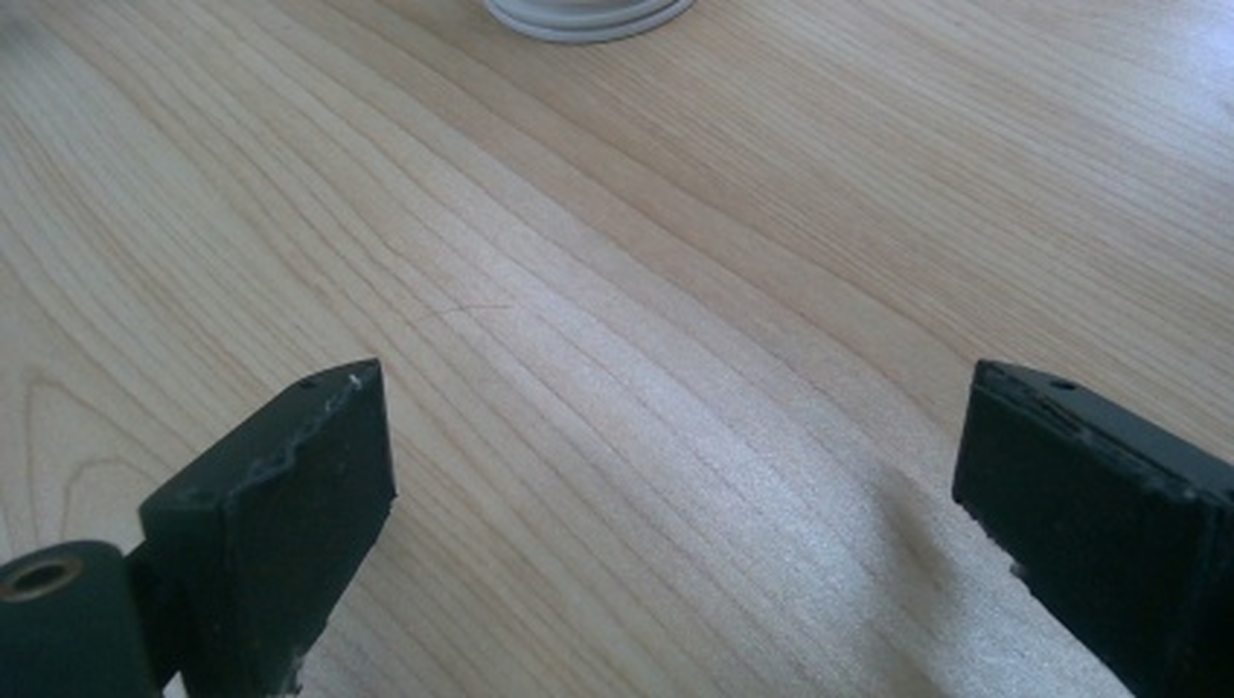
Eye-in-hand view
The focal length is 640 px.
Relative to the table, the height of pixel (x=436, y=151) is 0 inches.
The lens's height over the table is 5 inches.
